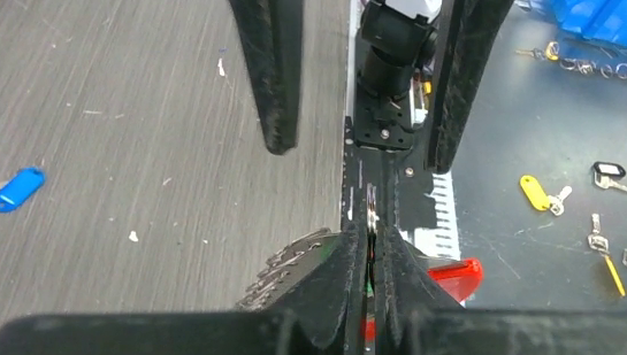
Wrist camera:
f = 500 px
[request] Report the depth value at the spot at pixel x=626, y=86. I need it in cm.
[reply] ~72.3 cm
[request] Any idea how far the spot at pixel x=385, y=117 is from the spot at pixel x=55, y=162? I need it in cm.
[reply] ~34.7 cm
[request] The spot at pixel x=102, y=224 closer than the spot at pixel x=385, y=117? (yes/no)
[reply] Yes
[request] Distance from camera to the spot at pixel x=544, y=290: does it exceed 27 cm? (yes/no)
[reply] Yes
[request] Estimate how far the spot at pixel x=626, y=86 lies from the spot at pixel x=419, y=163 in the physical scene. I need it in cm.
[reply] ~41.7 cm
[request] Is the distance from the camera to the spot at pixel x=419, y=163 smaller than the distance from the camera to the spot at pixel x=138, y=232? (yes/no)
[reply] No
